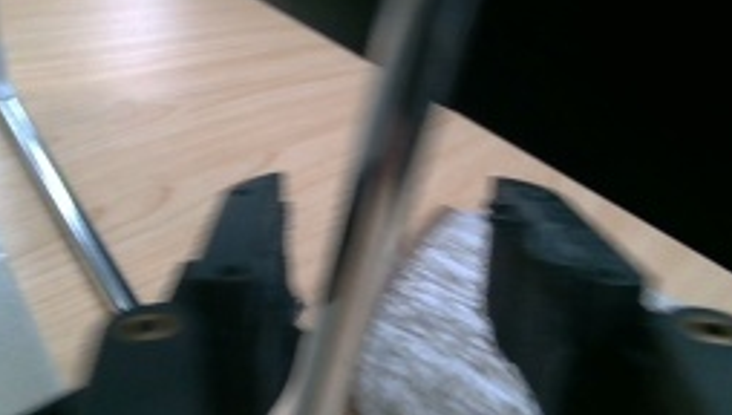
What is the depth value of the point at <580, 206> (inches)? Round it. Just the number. 14
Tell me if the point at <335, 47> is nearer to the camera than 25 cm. no
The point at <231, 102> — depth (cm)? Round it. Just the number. 36
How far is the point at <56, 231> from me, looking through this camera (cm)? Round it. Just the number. 24
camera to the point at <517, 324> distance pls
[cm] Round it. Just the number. 9
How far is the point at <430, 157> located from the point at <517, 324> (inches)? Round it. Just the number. 11
